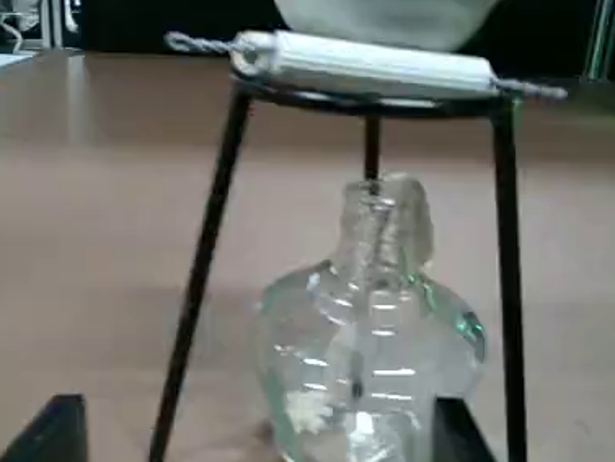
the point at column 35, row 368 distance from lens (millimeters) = 253
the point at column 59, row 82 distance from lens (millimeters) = 922
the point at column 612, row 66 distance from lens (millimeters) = 1322
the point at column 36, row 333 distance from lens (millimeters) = 276
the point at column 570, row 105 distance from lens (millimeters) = 1010
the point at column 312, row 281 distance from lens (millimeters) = 192
